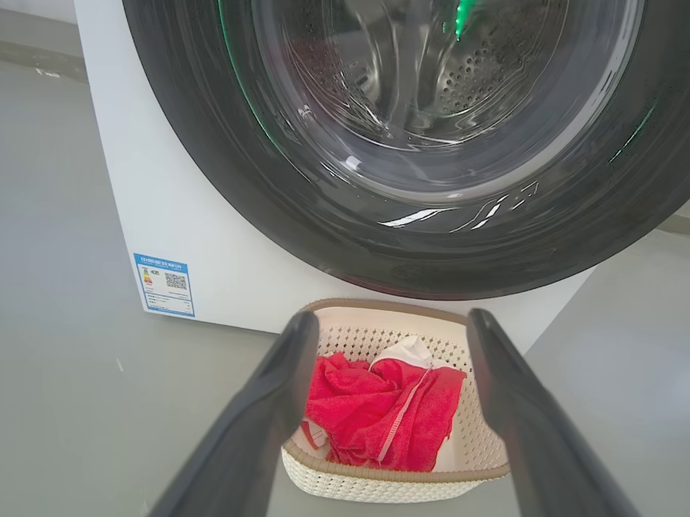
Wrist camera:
<question>depth check: point (410, 367) beyond point (334, 41)? True or false?</question>
<answer>true</answer>
<question>i need the depth for point (543, 73)
A rough figure will do. Reply in plain English.</question>
<answer>Looks like 0.37 meters.</answer>
<question>What's the z-distance of point (184, 383) from the camera? A rough figure will do. Reply in plain English.</question>
<answer>The depth is 0.54 meters.</answer>
<question>the camera and point (579, 210) less than 0.69 meters apart? True or false?</question>
<answer>true</answer>
<question>distance from point (410, 367) to point (579, 210)? A rough figure will do. Reply in plain English.</question>
<answer>My estimate is 0.28 meters.</answer>
<question>How far is point (206, 397) from where the picture was taken? A rough figure will do. Reply in plain English.</question>
<answer>Roughly 0.53 meters.</answer>
